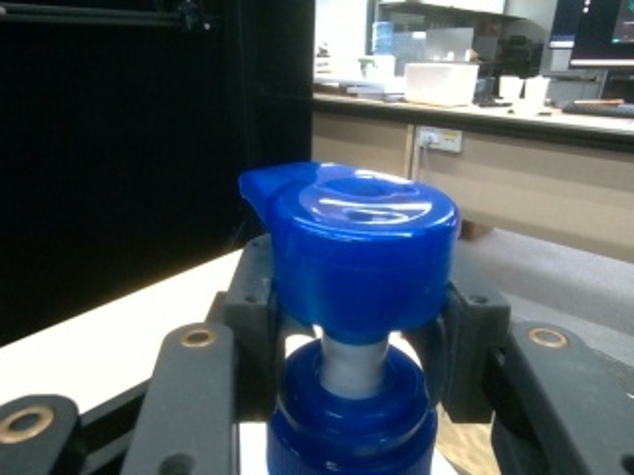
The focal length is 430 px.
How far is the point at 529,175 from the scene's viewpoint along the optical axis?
4.560ft

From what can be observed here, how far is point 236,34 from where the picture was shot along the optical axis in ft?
4.42

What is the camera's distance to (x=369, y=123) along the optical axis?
5.601 ft

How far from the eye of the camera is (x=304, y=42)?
1.29 m

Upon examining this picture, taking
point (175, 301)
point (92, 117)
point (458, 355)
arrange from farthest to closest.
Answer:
1. point (92, 117)
2. point (175, 301)
3. point (458, 355)

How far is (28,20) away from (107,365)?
0.98 metres

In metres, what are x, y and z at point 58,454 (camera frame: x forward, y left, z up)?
(0.051, 0.031, -0.026)

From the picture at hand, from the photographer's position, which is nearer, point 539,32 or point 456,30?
point 456,30

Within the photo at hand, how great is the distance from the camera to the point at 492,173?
1.47 meters

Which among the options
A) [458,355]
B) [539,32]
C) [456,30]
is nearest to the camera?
[458,355]

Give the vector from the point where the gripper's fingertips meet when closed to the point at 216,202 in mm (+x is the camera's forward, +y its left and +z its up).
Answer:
(1455, 373, 135)

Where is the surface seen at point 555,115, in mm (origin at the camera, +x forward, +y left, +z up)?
(1346, -740, 378)

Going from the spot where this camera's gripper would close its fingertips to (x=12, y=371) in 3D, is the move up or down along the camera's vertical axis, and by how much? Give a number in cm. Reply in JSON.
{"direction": "down", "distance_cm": 14.1}

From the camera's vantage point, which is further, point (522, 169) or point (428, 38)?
point (428, 38)

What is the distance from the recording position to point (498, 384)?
0.248ft

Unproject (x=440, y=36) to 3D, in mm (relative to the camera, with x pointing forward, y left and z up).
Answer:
(3787, -1084, 1763)

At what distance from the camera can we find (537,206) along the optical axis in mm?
1410

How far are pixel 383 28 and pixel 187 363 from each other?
176.58 inches

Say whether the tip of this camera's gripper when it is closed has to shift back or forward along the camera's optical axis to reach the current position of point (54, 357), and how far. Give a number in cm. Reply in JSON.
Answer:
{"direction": "forward", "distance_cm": 37.8}

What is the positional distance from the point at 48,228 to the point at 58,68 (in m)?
0.43

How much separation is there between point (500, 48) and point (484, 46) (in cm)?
16.4

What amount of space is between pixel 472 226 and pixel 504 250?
0.18 meters

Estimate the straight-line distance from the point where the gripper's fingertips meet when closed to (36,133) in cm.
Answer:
127.0

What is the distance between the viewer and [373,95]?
170.6 centimetres

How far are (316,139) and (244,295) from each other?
6.220ft

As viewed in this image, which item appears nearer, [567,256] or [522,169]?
[522,169]

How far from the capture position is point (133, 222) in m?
1.37
